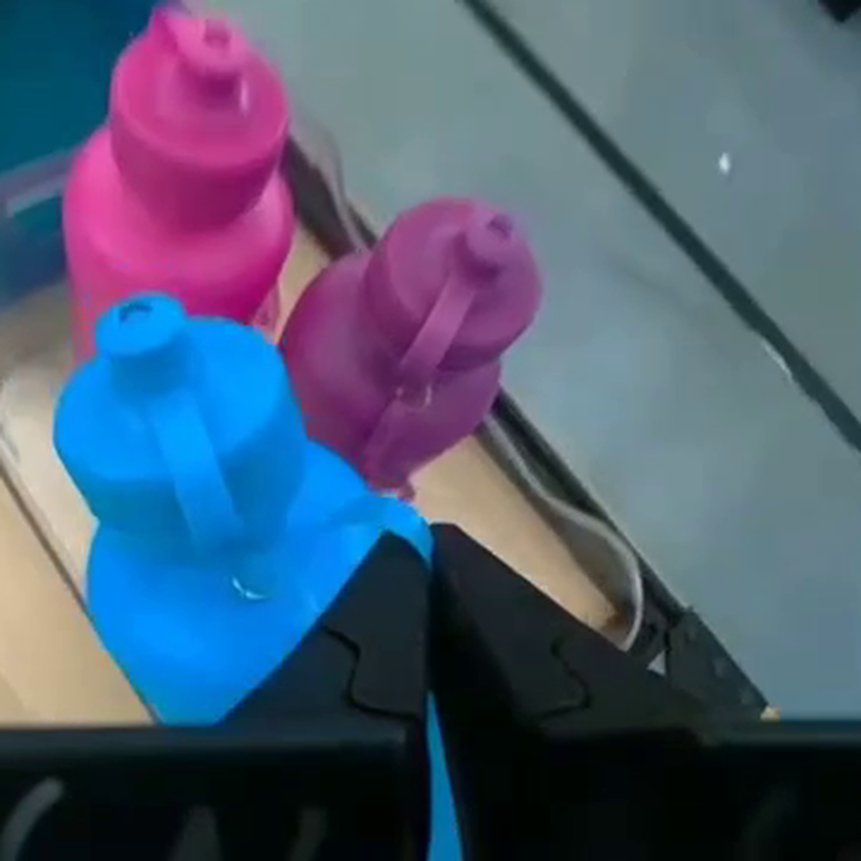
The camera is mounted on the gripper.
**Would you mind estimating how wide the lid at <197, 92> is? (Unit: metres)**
I'd estimate 0.049 metres.

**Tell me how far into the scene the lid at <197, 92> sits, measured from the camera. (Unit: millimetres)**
I'd say 197 millimetres.

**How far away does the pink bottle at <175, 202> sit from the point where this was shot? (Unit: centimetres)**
The pink bottle at <175, 202> sits about 21.7 centimetres away.

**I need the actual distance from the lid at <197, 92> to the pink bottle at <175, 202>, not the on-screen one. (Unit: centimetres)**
Close to 3.2 centimetres.

